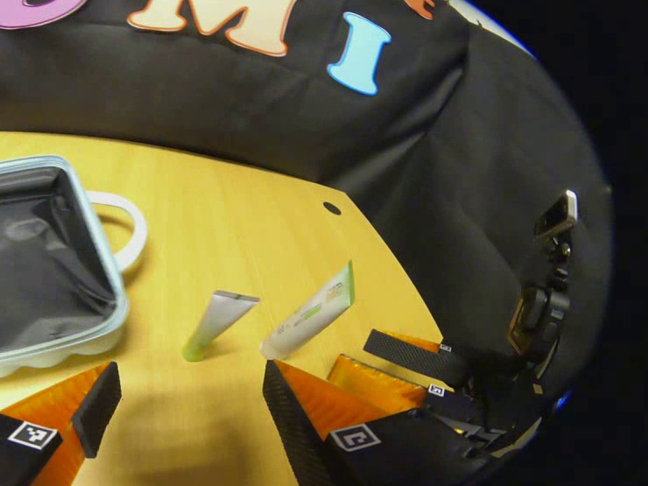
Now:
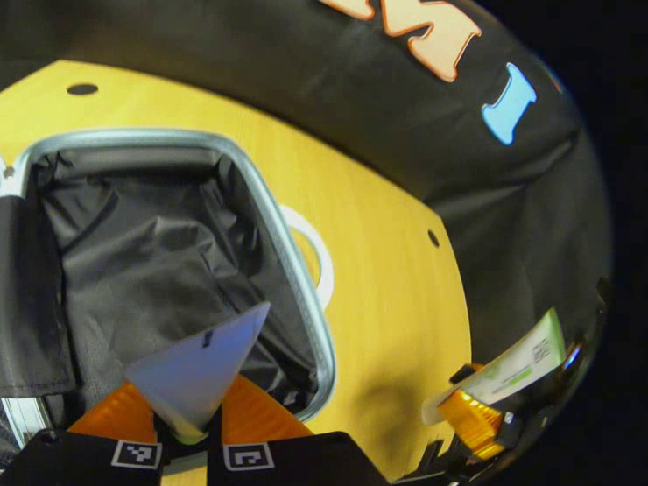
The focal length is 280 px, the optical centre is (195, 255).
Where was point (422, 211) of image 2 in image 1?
[315, 188]
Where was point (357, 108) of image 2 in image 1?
[204, 112]
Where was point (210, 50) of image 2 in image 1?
[70, 100]
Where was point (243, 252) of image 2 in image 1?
[72, 232]
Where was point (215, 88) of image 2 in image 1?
[83, 131]
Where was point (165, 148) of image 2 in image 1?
[17, 173]
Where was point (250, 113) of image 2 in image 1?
[115, 144]
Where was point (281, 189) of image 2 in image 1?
[132, 193]
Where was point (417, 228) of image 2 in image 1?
[307, 203]
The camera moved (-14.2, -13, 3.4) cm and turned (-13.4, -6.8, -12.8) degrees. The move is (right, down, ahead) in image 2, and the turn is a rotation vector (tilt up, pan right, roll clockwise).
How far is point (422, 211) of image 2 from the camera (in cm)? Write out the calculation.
Same point in image 1: (315, 188)
Lens distortion: too large to triangulate
Depth by eye ≈ 58.0 cm
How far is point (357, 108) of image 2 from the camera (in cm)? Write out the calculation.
Same point in image 1: (204, 112)
Lens distortion: too large to triangulate
Depth by eye ≈ 40.1 cm
